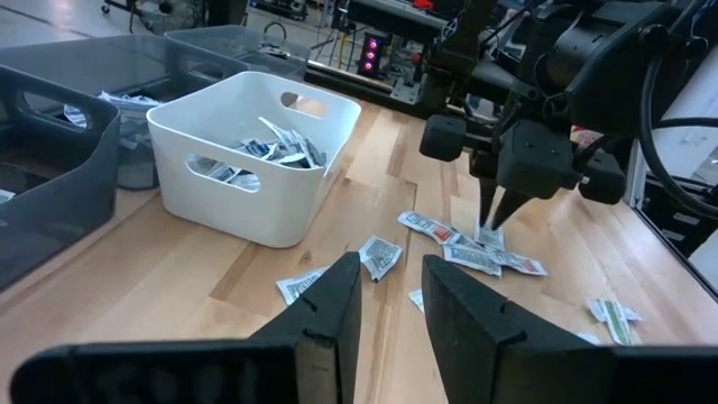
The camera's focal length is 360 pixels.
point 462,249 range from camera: 35.5 centimeters
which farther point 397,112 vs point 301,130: point 397,112
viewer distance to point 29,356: 18.5 centimeters
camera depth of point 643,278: 40.0 centimeters
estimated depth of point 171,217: 28.8 centimeters
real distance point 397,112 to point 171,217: 46.2 centimeters
